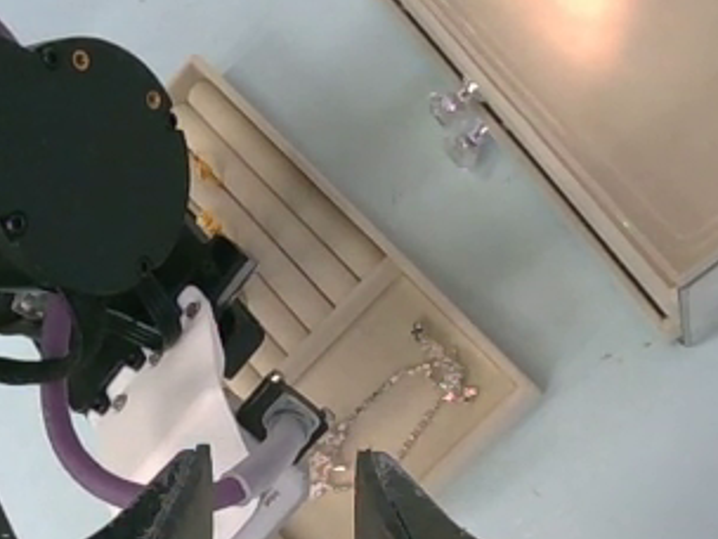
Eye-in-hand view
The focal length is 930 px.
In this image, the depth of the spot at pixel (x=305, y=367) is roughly 41 centimeters.
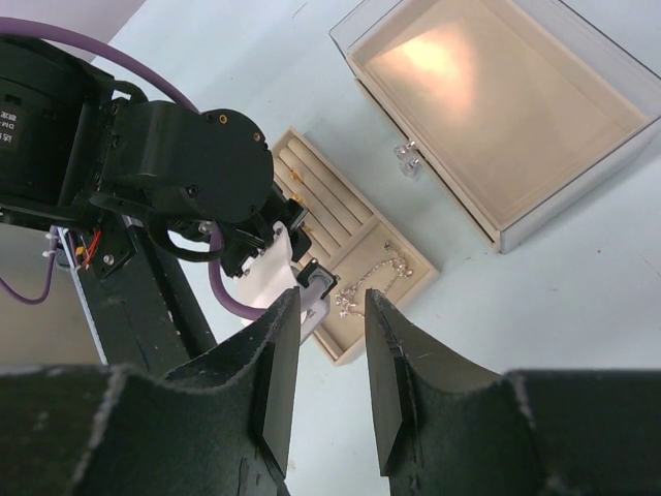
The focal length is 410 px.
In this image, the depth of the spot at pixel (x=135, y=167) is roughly 19 centimeters.
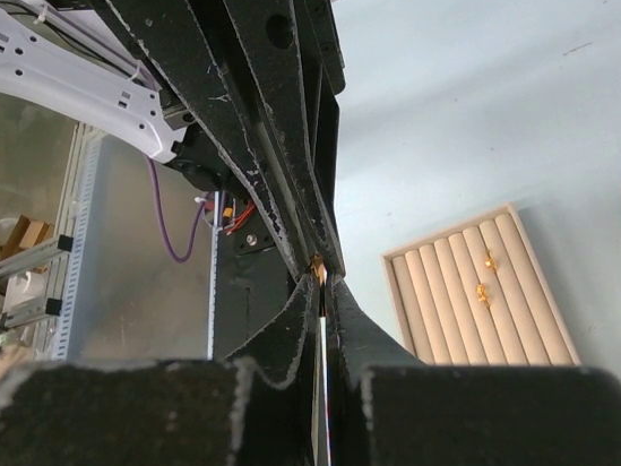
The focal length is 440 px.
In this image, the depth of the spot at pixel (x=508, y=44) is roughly 46 centimeters.
